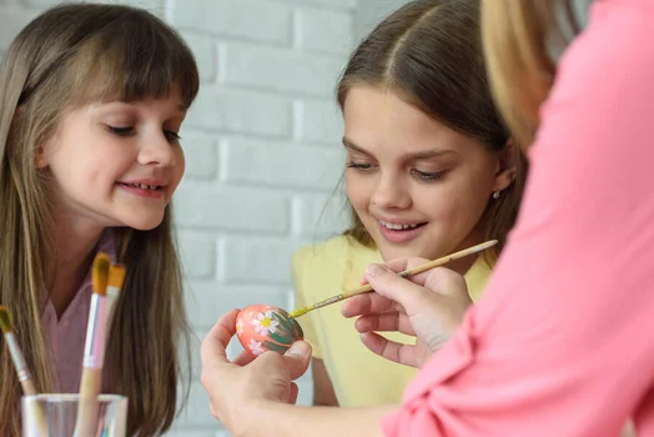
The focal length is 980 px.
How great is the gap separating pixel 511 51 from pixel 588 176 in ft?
0.42

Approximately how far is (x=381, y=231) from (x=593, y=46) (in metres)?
0.98

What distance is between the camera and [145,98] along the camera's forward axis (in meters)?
1.64

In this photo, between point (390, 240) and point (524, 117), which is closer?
point (524, 117)

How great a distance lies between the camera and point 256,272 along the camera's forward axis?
90.2 inches

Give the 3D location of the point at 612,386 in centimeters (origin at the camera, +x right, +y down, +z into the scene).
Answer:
(17, 10, 59)

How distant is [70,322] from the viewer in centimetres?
174

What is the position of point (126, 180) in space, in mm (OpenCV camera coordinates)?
(-336, -64, 1645)

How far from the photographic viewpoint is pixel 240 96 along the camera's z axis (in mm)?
2288

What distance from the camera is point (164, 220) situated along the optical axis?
181 centimetres

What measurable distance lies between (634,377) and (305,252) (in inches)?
52.2

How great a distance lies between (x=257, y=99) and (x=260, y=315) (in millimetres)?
1170

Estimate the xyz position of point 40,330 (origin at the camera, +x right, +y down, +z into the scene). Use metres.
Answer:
(-0.46, 0.18, 1.57)

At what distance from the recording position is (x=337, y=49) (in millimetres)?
2438

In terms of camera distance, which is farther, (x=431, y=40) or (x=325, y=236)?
(x=325, y=236)

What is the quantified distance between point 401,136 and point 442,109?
0.08 metres

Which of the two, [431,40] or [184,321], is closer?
[431,40]

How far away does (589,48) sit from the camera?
574 mm

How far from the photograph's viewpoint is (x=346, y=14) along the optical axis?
2473 mm

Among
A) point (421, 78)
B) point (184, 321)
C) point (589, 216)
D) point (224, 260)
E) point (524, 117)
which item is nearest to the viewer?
point (589, 216)

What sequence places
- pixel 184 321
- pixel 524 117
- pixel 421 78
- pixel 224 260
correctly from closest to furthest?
pixel 524 117 → pixel 421 78 → pixel 184 321 → pixel 224 260

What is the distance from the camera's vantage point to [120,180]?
165cm

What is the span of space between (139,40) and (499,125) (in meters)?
0.63
